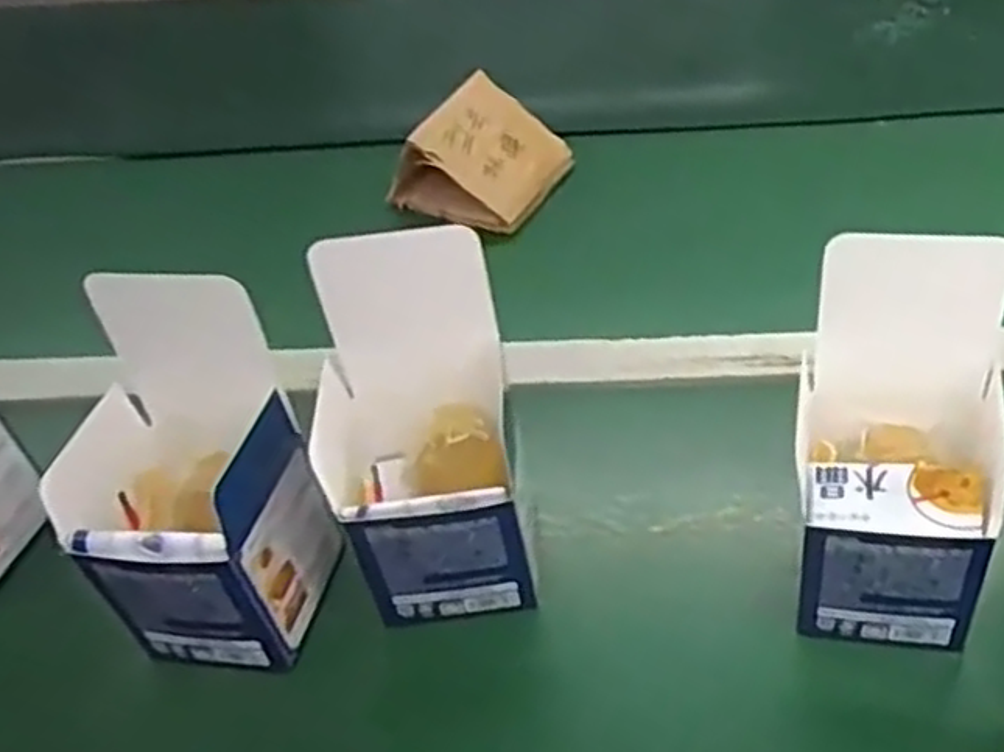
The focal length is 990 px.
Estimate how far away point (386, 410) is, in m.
0.436
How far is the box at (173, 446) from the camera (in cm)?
48.1
